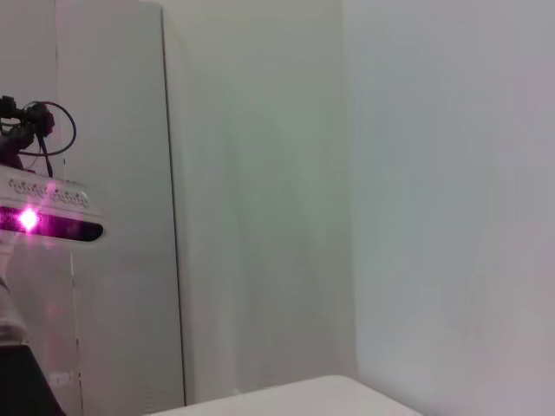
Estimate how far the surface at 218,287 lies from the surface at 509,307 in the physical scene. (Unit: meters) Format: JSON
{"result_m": 0.97}
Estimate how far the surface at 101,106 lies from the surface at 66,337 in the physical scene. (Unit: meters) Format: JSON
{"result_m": 0.70}
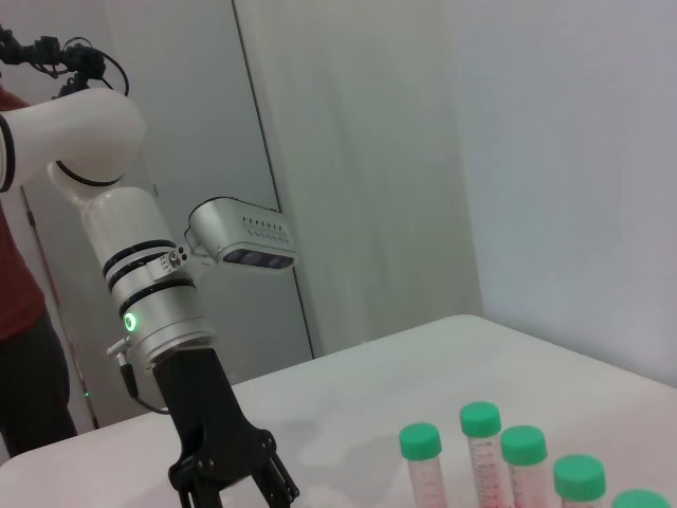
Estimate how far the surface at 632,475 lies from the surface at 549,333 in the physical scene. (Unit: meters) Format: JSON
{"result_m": 0.29}
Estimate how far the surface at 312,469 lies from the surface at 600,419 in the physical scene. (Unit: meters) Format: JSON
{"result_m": 0.24}
